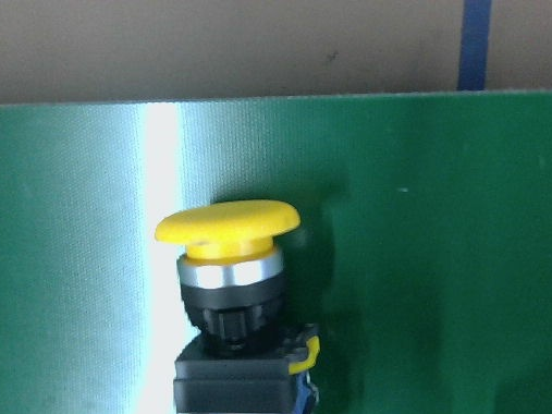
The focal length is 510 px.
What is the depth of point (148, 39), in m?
0.221
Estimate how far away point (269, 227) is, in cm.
13.4
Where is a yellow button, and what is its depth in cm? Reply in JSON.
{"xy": [231, 231], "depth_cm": 13.1}
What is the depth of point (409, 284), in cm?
14.8
